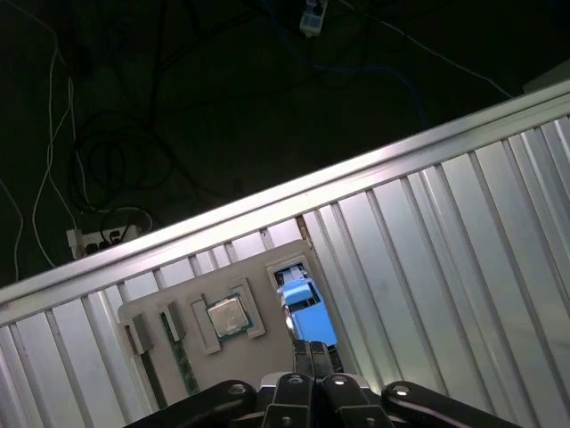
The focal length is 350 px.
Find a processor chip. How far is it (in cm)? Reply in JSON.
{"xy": [228, 316], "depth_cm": 34.9}
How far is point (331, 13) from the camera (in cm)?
121.7
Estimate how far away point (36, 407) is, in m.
0.361
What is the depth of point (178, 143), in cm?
120.8
